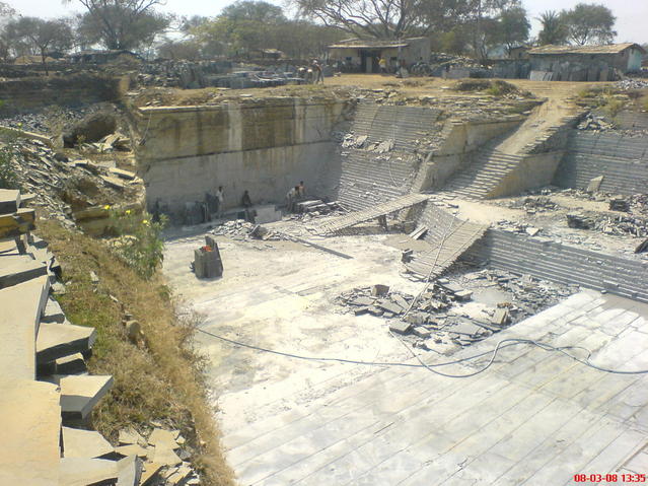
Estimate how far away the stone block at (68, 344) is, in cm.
353.5
